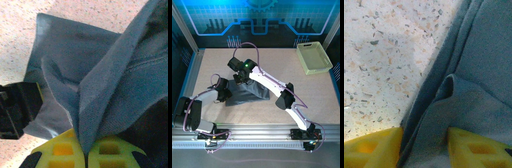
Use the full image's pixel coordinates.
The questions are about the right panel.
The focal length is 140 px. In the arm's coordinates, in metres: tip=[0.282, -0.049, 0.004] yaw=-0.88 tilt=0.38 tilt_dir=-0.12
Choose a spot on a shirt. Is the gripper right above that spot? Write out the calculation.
Shirt: pixel (491, 70)
Spot straight below the gripper: (423, 133)
Offset right in the picture ≈ 0.046 m
Offset up in the picture ≈ 0.043 m
Picture right, in the arm's axes = (cos(yaw), sin(yaw)) = (cos(-0.88), sin(-0.88)) = (0.637, -0.771)
Picture up, in the arm's axes = (-sin(yaw), cos(yaw)) = (0.771, 0.637)
Move = offset right · picture right + offset up · picture up = 0.046 · (0.637, -0.771) + 0.043 · (0.771, 0.637) = (0.062, -0.008) m
New position = tip + move = (0.282, -0.049) + (0.062, -0.008) = (0.344, -0.057) m
Length of the move = √(0.062² + (-0.008)²) = 0.063 m
Lined up (within 0.02 m)? 0.063 ≥ 0.02, so no
